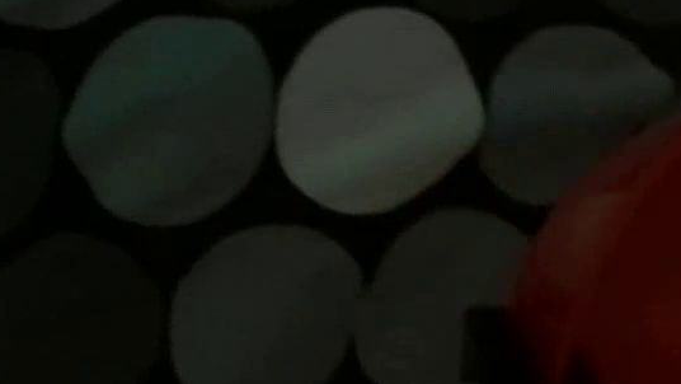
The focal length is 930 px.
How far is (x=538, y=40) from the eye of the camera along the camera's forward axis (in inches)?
10.11

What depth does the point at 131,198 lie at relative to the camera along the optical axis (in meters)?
0.247

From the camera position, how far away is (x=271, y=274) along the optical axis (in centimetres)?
24.9

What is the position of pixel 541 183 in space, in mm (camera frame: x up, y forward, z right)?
(2, 260, 56)

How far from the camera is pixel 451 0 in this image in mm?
253

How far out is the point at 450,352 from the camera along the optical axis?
0.258 m

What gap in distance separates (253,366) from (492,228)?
7.6cm

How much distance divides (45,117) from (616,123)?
15.5 cm

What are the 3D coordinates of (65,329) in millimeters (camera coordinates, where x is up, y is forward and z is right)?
(-37, 248, -74)

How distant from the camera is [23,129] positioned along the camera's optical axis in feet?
0.817

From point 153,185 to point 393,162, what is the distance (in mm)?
64

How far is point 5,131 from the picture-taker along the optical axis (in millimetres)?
250

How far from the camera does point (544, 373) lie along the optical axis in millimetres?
142

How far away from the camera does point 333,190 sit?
0.819 feet

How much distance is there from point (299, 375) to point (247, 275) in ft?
0.103

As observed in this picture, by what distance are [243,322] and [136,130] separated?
2.28 inches

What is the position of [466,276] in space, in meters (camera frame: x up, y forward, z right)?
(-0.024, 0.259, 0.035)
